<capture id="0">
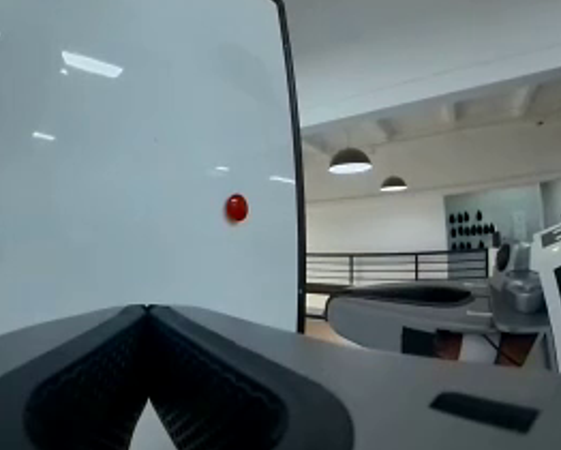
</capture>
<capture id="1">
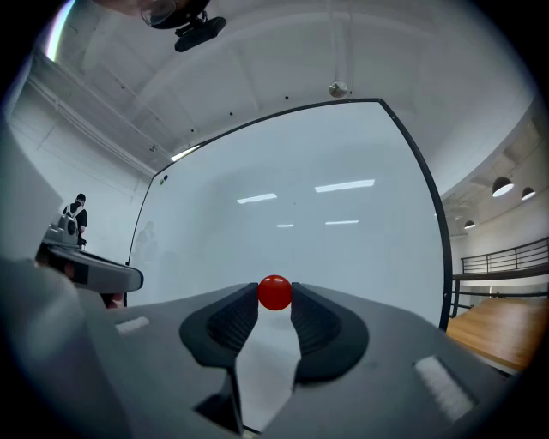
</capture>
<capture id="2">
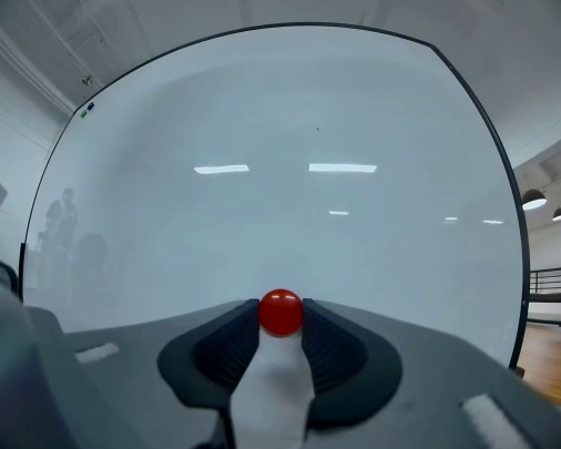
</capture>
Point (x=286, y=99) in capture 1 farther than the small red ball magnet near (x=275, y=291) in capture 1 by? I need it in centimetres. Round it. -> 152 centimetres
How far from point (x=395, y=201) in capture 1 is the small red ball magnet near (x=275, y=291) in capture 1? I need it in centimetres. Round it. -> 22 centimetres
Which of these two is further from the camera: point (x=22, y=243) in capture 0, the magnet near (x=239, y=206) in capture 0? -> the magnet near (x=239, y=206) in capture 0
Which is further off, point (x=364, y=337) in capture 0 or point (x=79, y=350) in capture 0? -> point (x=364, y=337) in capture 0
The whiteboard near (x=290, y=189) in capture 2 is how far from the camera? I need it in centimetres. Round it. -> 13 centimetres
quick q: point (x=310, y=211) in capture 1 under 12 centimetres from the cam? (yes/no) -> no
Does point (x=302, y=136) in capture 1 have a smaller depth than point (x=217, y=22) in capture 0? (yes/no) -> yes
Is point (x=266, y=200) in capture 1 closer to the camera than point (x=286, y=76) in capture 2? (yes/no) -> no
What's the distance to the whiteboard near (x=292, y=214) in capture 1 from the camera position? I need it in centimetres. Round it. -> 22 centimetres
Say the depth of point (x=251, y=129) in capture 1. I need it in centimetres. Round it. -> 34 centimetres
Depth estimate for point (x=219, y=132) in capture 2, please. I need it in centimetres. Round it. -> 15 centimetres
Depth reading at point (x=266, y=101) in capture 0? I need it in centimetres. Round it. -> 42 centimetres
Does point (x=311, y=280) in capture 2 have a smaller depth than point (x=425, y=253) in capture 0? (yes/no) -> yes
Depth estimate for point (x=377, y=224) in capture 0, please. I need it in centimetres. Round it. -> 647 centimetres
